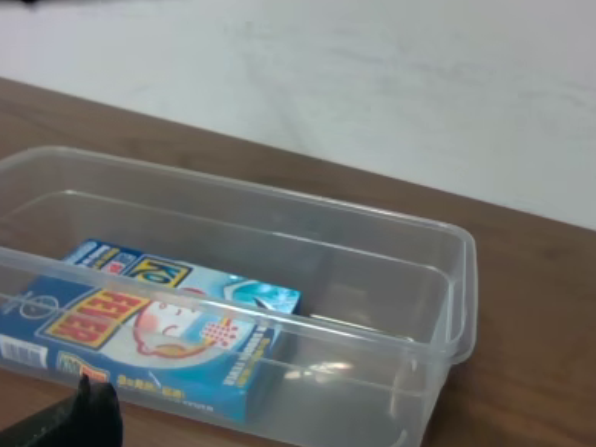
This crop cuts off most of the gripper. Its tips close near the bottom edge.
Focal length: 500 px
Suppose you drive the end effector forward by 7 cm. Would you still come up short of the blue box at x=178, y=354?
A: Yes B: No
A
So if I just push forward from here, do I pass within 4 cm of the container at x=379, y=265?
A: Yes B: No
B
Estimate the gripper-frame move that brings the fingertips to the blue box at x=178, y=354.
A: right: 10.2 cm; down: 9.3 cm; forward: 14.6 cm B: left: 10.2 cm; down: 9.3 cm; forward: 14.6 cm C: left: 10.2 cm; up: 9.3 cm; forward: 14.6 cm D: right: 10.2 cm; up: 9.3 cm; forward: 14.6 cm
B
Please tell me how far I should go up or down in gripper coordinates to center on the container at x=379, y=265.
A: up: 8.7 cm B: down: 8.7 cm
B
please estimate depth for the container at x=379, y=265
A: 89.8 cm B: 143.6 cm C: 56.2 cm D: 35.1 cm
D
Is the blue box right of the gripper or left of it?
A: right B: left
B
